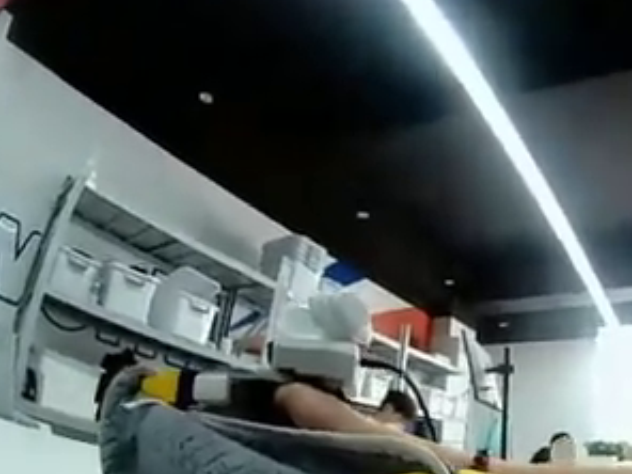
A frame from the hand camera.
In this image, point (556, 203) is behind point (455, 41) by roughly 0.92 m.
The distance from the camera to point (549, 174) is 3.16 m.
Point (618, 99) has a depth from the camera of 2.31 m.
